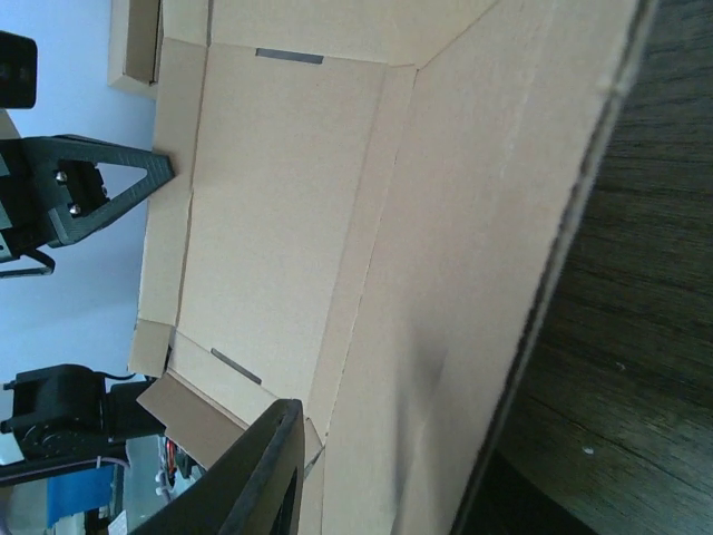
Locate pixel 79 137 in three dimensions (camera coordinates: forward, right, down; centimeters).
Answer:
(27.6, -17.6, -8.3)

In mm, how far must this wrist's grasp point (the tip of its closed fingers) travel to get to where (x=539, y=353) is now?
75

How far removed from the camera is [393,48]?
0.196 meters

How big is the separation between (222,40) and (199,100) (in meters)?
0.040

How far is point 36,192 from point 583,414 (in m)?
0.311

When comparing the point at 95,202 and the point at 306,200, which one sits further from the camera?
the point at 95,202

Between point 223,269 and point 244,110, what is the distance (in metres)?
0.102

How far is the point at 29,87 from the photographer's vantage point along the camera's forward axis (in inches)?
10.77

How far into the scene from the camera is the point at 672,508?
0.110m

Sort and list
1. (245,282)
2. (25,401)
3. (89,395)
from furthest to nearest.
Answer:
1. (89,395)
2. (25,401)
3. (245,282)

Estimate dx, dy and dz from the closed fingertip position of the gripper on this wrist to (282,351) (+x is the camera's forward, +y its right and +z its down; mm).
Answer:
(172, -46, 17)

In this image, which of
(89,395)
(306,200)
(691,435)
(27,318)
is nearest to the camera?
(691,435)

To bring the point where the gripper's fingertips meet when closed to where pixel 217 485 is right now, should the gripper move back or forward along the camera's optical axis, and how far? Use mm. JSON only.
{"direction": "back", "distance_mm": 36}

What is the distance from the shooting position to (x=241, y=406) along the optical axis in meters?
0.297

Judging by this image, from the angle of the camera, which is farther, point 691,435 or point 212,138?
point 212,138

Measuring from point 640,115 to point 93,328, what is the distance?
82.5 cm

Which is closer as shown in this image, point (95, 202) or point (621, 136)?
point (621, 136)

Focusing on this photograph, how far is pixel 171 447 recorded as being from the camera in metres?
0.497

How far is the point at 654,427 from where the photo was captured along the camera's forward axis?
114 mm

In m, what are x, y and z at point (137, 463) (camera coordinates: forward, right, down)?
(0.716, -0.361, 0.325)

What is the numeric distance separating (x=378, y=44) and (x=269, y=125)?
8.0 cm

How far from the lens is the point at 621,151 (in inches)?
4.83

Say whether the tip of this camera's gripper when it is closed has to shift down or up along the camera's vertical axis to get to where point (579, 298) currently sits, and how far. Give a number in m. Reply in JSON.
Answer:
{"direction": "up", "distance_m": 0.025}

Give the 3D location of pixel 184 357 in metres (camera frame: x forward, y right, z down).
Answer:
(0.327, -0.129, 0.068)

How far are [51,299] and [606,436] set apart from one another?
2.615ft

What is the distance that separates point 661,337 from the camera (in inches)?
4.46

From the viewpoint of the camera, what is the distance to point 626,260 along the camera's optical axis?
0.396ft
